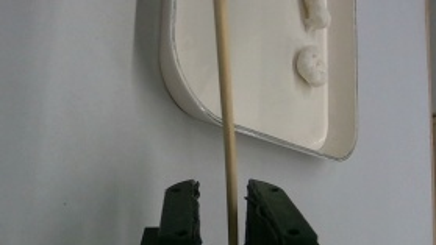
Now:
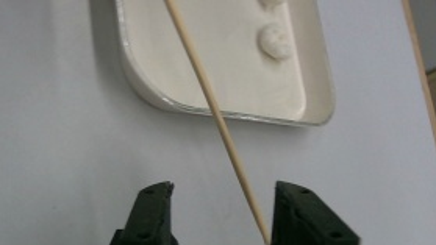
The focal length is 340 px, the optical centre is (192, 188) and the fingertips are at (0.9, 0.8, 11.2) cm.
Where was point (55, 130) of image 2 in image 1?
[80, 119]
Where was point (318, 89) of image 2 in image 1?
[341, 123]
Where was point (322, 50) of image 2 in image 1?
[354, 84]
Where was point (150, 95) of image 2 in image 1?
[186, 100]
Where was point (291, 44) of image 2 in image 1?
[325, 72]
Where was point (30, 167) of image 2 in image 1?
[48, 157]
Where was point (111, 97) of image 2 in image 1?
[143, 92]
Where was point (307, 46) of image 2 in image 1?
[337, 76]
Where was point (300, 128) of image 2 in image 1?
[319, 160]
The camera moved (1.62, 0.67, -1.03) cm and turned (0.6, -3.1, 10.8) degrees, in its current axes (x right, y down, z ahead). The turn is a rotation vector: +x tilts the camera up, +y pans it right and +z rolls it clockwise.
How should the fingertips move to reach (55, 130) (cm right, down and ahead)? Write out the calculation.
Same point in image 1: (80, 119)
Lens distortion: small
Corrected for the turn = (80, 119) rotated by (-0.6, 3.1, -10.8) degrees = (90, 144)
Parallax in x = 90 - 55 = 35 px
Pixels from centre = 90 - 192 = -102 px
Depth = (focal length · move right - pixels from centre · move ahead) / parallax = (340 · 1.62 - (-102) · (-1.03)) / 35 = (550.8 - 105.06) / 35 = 445.74 / 35 = 12.7 cm
Right of the camera = (x - centre x) · depth / focal length = (55 - 192) · 12.7 / 340 = -5.1 cm
Down from the camera = (y - centre y) · depth / focal length = (130 - 188) · 12.7 / 340 = -2.2 cm
Offset = (right, down, depth) - fingertips = (-5.1, -2.2, 12.7) - (0.9, 0.8, 11.2) = (-6.0, -3.0, 1.5) cm
Would closing now pinch that exact spot? no
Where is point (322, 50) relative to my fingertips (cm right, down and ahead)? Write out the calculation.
Same point in image 1: (354, 84)
Lens distortion: small
Corrected for the turn = (354, 84) rotated by (-0.6, 3.1, -10.8) degrees = (354, 54)
Parallax in x = 354 - 322 = 32 px
Pixels from centre = 354 - 192 = 162 px
Depth = (focal length · move right - pixels from centre · move ahead) / parallax = (340 · 1.62 - 162 · (-1.03)) / 32 = (550.8 - (-166.86)) / 32 = 717.66 / 32 = 22.4 cm
Right of the camera = (x - centre x) · depth / focal length = (322 - 192) · 22.4 / 340 = 8.6 cm
Down from the camera = (y - centre y) · depth / focal length = (50 - 188) · 22.4 / 340 = -9.1 cm
Offset = (right, down, depth) - fingertips = (8.6, -9.1, 22.4) - (0.9, 0.8, 11.2) = (7.7, -9.9, 11.2) cm
Would closing now pinch that exact spot? no
